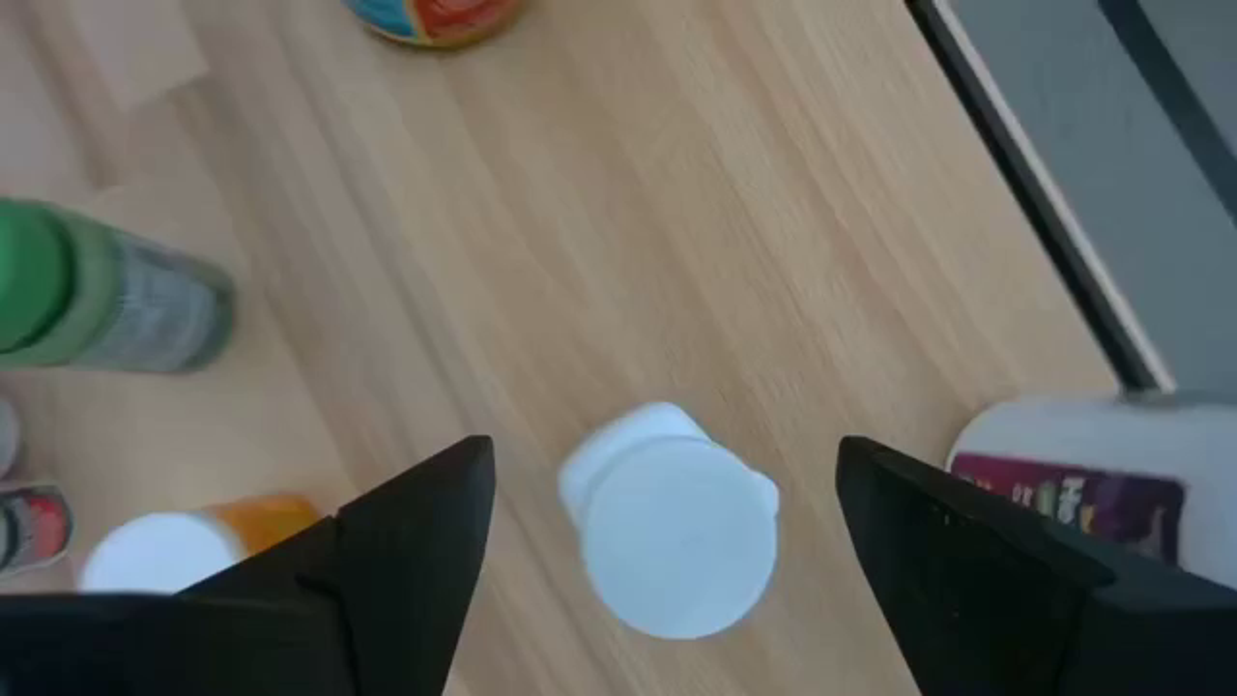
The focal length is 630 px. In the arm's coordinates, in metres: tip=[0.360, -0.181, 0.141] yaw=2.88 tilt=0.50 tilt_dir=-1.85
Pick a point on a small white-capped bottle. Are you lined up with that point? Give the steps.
Small white-capped bottle: at (673, 522)
Spot straight below the gripper: (668, 456)
Offset right in the image ≈ 0.001 m
Offset up in the image ≈ -0.012 m
Image right, in the arm's axes = (cos(yaw), sin(yaw)) = (cos(2.88), sin(2.88)) = (-0.966, 0.259)
Image up, in the arm's axes = (-sin(yaw), cos(yaw)) = (-0.259, -0.966)
Move = offset right × image right + offset up × image up = 0.001 × (-0.966, 0.259) + (-0.012) × (-0.259, -0.966) = (0.002, 0.012) m
New position = tip + move = (0.360, -0.181) + (0.002, 0.012) = (0.362, -0.169) m
Distance to move = √(0.002² + 0.012²) = 0.012 m
Lined up (within 0.02 m)? 0.012 < 0.02, so yes
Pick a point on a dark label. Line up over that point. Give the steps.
Dark label: at (1083, 482)
Spot straight below the gripper: (668, 456)
Offset right in the image ≈ 0.100 m
Offset up in the image ≈ -0.006 m
Image right, in the arm's axes = (cos(yaw), sin(yaw)) = (cos(2.88), sin(2.88)) = (-0.966, 0.259)
Image up, in the arm's axes = (-sin(yaw), cos(yaw)) = (-0.259, -0.966)
Move = offset right × image right + offset up × image up = 0.100 × (-0.966, 0.259) + (-0.006) × (-0.259, -0.966) = (-0.095, 0.032) m
New position = tip + move = (0.360, -0.181) + (-0.095, 0.032) = (0.265, -0.149) m
Distance to move = √((-0.095)² + 0.032²) = 0.100 m
Already lined up (within 0.02 m)? 0.100 ≥ 0.02, so no
